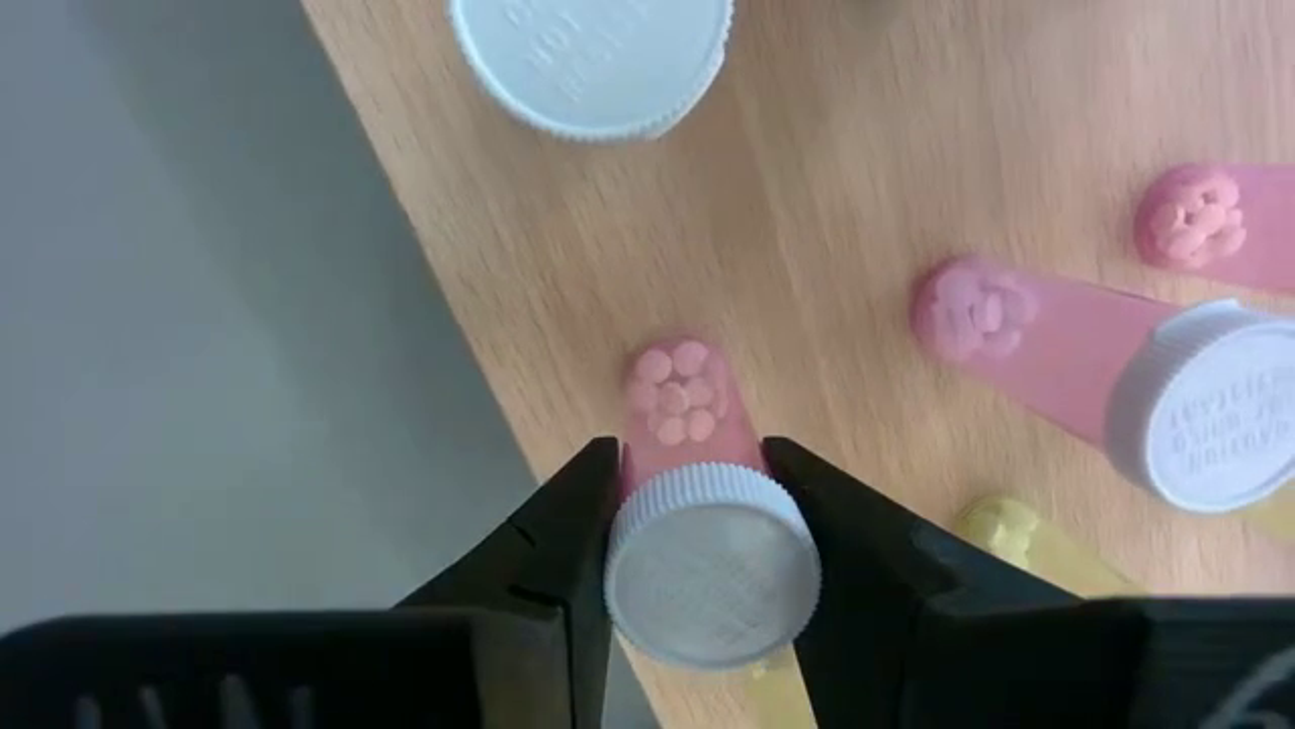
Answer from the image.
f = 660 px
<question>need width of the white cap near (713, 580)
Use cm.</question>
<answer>2.5</answer>
